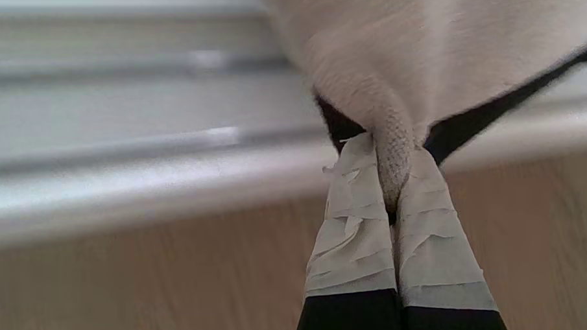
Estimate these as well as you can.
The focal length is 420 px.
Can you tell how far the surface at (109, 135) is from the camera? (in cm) 21.3
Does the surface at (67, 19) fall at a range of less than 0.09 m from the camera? no
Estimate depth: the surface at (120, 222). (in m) 0.276
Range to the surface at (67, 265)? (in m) 0.268
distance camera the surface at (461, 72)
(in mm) 135
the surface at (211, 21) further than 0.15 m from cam yes
